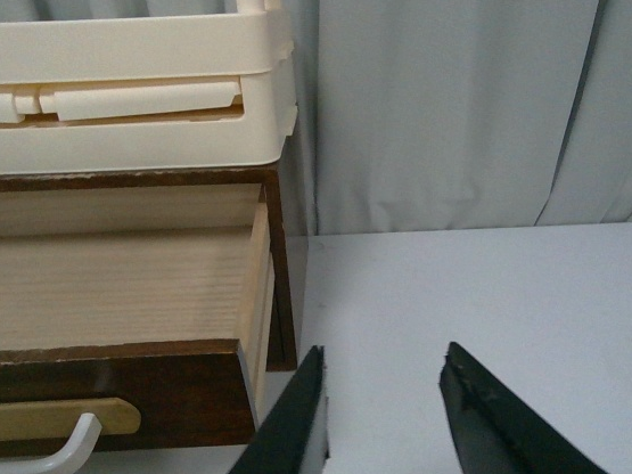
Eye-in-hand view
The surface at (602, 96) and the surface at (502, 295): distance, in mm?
275 mm
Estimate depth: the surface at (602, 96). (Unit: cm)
55.0 cm
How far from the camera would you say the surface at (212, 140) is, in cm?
33.0 cm
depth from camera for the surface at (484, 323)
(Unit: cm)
50.2 cm
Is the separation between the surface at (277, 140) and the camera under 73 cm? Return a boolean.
true
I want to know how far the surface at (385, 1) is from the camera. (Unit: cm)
49.0 cm
